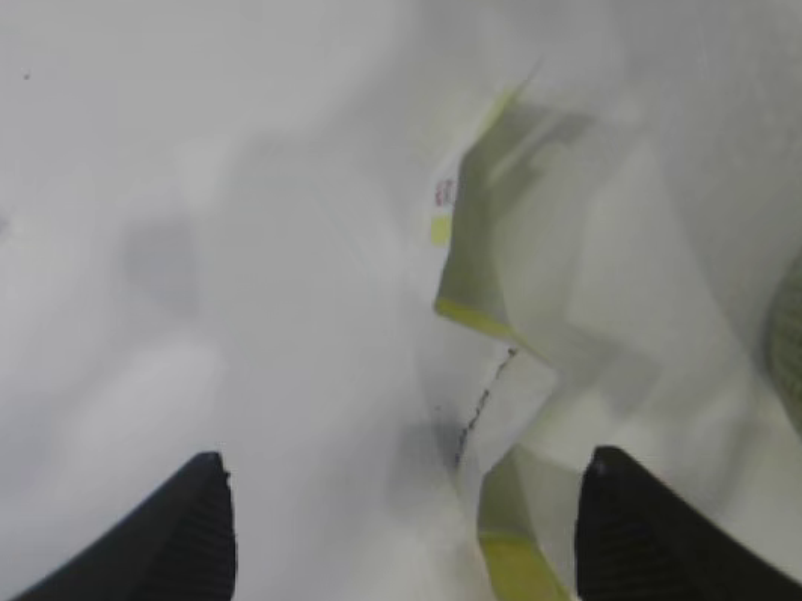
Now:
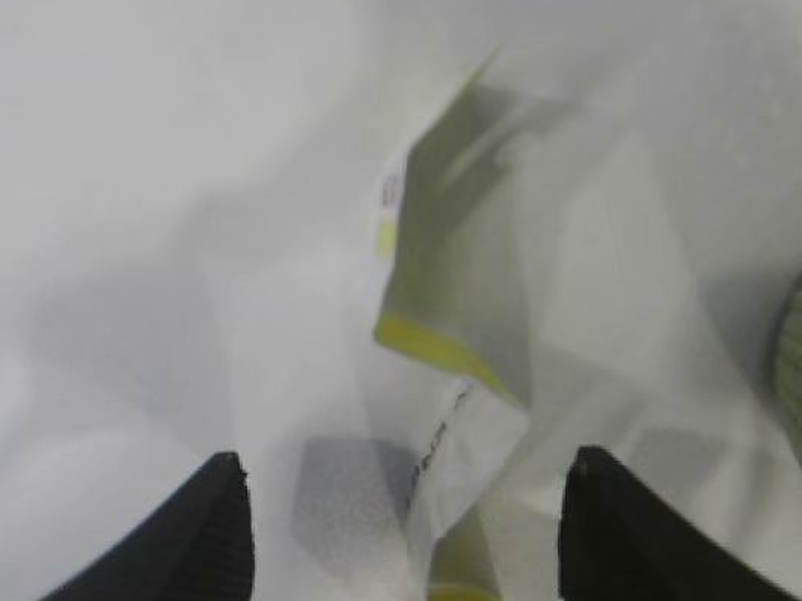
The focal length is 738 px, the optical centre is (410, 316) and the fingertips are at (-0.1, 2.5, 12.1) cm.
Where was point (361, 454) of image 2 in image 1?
[416, 417]
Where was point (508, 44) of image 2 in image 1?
[540, 68]
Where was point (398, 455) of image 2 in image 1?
[448, 417]
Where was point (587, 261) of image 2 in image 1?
[608, 250]
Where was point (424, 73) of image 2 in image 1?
[465, 89]
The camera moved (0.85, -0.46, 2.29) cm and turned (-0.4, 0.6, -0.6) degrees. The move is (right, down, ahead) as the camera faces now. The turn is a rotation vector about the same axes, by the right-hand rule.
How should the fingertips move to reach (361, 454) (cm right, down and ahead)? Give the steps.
Same point in image 1: (416, 417)
Lens distortion: small
Without the rotation = (416, 417) rotated by (0.4, -0.6, 0.6) degrees = (407, 412)
Parallax in x = 407 - 361 = 46 px
Pixels from centre = 407 - 410 = -3 px
Depth = (focal length × move right - pixels from centre × move ahead) / parallax = (738 × 0.85 - (-3) × 2.29) / 46 = (627.3 - (-6.87)) / 46 = 634.17 / 46 = 13.8 cm
Right of the camera = (x - centre x) × depth / focal length = (361 - 410) × 13.8 / 738 = -0.9 cm
Down from the camera = (y - centre y) × depth / focal length = (454 - 316) × 13.8 / 738 = 2.6 cm
From the fingertips = (right, down, depth) - fingertips = (-0.9, 2.6, 13.8) - (-0.1, 2.5, 12.1) = (-0.8, 0.1, 1.7) cm
Between the fingers? no
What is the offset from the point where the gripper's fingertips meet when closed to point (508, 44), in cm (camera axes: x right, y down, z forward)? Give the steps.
Same point in image 1: (540, 68)
Lens distortion: small
Without the rotation = (540, 68) rotated by (0.4, -0.6, 0.6) degrees = (535, 64)
Parallax in x = 535 - 508 = 27 px
Pixels from centre = 535 - 410 = 125 px
Depth = (focal length × move right - pixels from centre × move ahead) / parallax = (738 × 0.85 - 125 × 2.29) / 27 = (627.3 - 286.25) / 27 = 341.05 / 27 = 12.6 cm
Right of the camera = (x - centre x) × depth / focal length = (508 - 410) × 12.6 / 738 = 1.7 cm
Down from the camera = (y - centre y) × depth / focal length = (44 - 316) × 12.6 / 738 = -4.6 cm
From the fingertips = (right, down, depth) - fingertips = (1.7, -4.6, 12.6) - (-0.1, 2.5, 12.1) = (1.8, -7.1, 0.5) cm
Between the fingers? no
